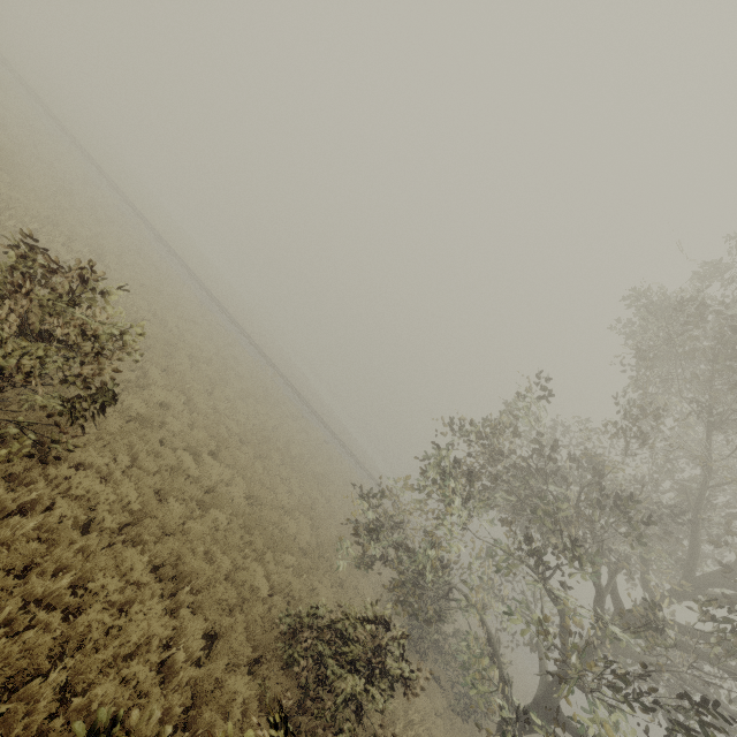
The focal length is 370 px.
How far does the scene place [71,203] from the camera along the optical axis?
54.4ft

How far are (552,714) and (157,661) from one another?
9740 mm

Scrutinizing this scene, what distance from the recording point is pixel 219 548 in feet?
28.2

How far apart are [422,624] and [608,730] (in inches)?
395

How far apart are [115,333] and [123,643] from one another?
4.62 meters

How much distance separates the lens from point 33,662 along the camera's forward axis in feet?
14.1

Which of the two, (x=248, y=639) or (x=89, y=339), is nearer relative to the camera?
(x=89, y=339)

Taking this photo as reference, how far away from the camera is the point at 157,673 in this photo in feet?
18.7

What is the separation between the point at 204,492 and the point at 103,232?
1546cm

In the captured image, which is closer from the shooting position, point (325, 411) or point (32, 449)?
point (32, 449)

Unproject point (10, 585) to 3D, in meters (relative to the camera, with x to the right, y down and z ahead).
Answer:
(-4.30, 2.61, 4.43)

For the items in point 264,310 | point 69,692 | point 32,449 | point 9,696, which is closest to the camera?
point 9,696

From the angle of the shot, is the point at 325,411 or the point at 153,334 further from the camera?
the point at 325,411

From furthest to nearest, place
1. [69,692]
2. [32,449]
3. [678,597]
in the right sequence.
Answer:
[678,597], [32,449], [69,692]

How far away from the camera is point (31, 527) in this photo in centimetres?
521

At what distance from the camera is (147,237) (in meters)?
25.6

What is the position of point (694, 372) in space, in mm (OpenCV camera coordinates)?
(9282, 115, 10477)

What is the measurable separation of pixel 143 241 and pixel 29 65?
28078 millimetres

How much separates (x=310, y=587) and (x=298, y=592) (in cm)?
83

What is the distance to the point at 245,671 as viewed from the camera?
22.5 ft

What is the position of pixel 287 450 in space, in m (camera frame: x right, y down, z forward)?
(-4.19, 4.25, 19.00)
